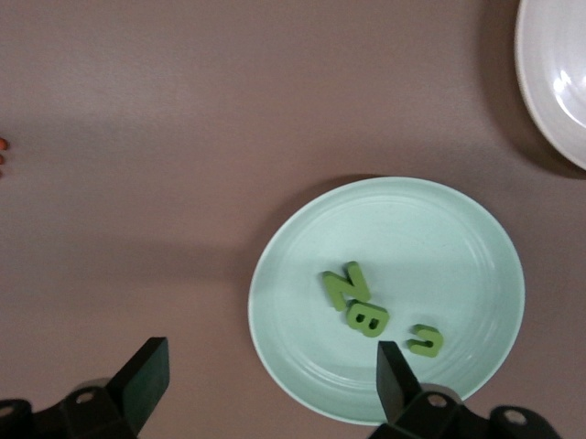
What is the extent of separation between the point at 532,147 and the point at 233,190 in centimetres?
21.7

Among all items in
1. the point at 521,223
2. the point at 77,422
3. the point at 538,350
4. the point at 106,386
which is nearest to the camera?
the point at 77,422

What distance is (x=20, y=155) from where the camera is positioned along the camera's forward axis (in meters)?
0.26

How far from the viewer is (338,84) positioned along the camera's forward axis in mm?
243

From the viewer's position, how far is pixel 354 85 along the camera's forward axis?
24.3 cm

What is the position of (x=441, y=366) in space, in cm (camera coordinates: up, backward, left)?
(-11.6, -28.7, -11.9)

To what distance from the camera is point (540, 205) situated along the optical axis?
0.26 metres

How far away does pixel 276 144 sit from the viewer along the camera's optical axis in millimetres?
254

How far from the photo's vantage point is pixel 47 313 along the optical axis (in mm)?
292

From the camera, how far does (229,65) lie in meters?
0.24

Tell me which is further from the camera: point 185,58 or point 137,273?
point 137,273

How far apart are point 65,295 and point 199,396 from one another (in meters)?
0.14

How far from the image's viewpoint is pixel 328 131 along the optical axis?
9.88 inches

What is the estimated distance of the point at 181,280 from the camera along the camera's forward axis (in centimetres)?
28.2

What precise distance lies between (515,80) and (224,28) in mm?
200

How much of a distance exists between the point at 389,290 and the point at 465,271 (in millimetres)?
59

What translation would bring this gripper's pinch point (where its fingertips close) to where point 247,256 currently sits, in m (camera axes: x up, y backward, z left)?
(0.037, -0.112, 0.027)

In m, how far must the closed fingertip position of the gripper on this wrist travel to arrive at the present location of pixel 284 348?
0.12

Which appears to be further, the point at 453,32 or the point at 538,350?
the point at 538,350

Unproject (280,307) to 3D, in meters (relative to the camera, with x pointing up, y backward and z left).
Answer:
(-0.065, -0.274, 0.012)

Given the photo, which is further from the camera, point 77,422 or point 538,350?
point 538,350

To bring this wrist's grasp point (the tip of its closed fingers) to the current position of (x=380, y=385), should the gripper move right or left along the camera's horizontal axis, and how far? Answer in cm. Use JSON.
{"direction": "right", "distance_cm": 4.5}

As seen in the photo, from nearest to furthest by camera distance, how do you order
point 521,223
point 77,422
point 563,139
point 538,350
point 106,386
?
point 77,422 → point 106,386 → point 563,139 → point 521,223 → point 538,350

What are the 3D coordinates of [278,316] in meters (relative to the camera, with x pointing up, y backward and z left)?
(-0.072, -0.275, 0.013)

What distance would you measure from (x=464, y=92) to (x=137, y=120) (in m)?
0.23

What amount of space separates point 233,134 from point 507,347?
0.835ft

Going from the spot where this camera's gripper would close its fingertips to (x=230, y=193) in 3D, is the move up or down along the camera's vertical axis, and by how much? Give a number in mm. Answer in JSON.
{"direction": "up", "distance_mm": 85}
